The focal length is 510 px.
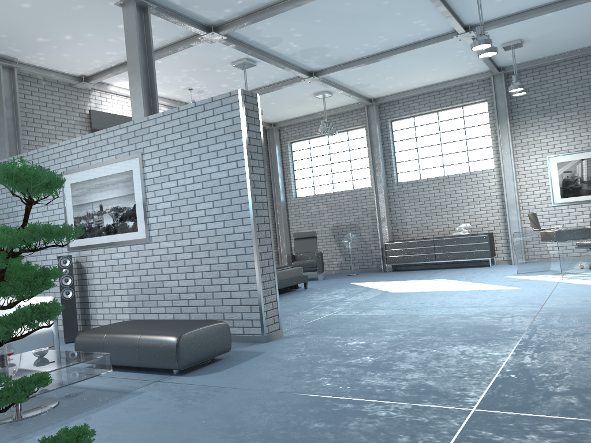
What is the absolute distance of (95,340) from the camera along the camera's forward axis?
4.44 metres

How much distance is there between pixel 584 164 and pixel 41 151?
9.44 metres

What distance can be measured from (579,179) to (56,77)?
9.56m

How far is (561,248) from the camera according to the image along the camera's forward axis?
24.2 ft

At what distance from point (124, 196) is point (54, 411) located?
9.88ft

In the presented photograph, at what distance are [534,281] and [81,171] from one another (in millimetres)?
6447

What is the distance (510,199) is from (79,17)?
27.5ft

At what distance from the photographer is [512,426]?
2.41 metres

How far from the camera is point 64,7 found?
6117 mm

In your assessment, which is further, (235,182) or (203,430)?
(235,182)

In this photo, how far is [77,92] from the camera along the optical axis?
8686 millimetres

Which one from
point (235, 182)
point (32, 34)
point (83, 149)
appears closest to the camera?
point (235, 182)

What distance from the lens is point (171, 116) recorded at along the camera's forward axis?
5.53 m

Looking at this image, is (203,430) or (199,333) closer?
(203,430)

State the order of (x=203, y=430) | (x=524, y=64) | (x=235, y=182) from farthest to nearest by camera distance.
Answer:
(x=524, y=64) → (x=235, y=182) → (x=203, y=430)

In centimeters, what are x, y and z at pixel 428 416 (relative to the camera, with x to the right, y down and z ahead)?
(69, 101, 265)

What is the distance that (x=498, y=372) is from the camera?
3280 mm

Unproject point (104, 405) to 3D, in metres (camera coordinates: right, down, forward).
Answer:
(-1.27, 1.23, 3.40)

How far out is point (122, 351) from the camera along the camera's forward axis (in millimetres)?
4248

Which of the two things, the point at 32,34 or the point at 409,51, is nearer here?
the point at 32,34

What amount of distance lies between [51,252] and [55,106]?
9.40 ft

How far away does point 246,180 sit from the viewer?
5.03 metres

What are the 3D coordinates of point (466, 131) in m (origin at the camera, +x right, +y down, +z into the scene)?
(3.74, -1.97, 11.19)
